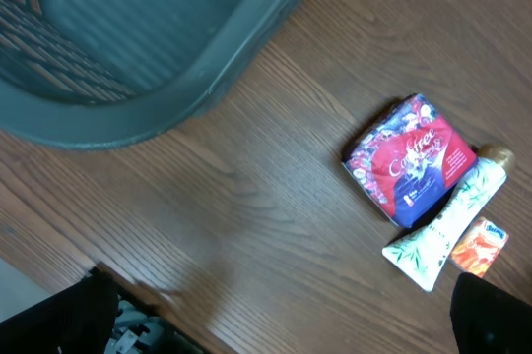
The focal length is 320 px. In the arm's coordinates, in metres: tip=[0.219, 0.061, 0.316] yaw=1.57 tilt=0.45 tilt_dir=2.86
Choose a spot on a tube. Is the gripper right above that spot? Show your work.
Tube: pixel (419, 252)
Where the gripper would land: (244, 197)
Offset right in the picture ≈ 0.219 m
Offset up in the picture ≈ -0.066 m
Picture right, in the arm's axes = (cos(yaw), sin(yaw)) = (cos(1.57), sin(1.57)) = (0.001, 1.000)
Picture up, in the arm's axes = (-sin(yaw), cos(yaw)) = (-1.000, 0.001)
Move = offset right × picture right + offset up × picture up = 0.219 × (0.001, 1.000) + (-0.066) × (-1.000, 0.001) = (0.066, 0.219) m
Goal = tip + move = (0.219, 0.061) + (0.066, 0.219) = (0.285, 0.280) m
Length of the move = √(0.066² + 0.219²) = 0.229 m
Lined up (within 0.02 m)? 0.229 ≥ 0.02, so no
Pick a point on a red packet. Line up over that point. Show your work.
Red packet: pixel (476, 251)
Where the gripper would land: (244, 197)
Offset right in the picture ≈ 0.309 m
Offset up in the picture ≈ -0.069 m
Picture right, in the arm's axes = (cos(yaw), sin(yaw)) = (cos(1.57), sin(1.57)) = (0.001, 1.000)
Picture up, in the arm's axes = (-sin(yaw), cos(yaw)) = (-1.000, 0.001)
Move = offset right × picture right + offset up × picture up = 0.309 × (0.001, 1.000) + (-0.069) × (-1.000, 0.001) = (0.069, 0.309) m
Goal = tip + move = (0.219, 0.061) + (0.069, 0.309) = (0.288, 0.370) m
Length of the move = √(0.069² + 0.309²) = 0.317 m
Lined up to begin with (within 0.02 m)? 0.317 ≥ 0.02, so no
